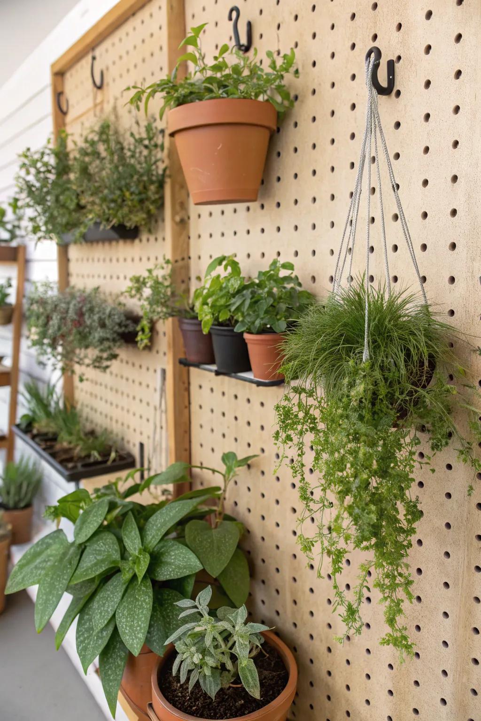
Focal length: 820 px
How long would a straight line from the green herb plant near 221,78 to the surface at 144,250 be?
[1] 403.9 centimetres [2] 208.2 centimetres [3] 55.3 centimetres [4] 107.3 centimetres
3
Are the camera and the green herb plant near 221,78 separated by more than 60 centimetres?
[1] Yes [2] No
1
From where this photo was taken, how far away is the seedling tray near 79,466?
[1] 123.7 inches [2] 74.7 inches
2
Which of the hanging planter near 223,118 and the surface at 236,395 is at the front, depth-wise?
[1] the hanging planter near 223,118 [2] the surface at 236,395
1
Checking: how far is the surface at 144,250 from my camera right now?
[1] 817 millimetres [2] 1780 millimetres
2
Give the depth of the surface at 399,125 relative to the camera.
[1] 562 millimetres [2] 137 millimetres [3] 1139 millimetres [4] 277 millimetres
3
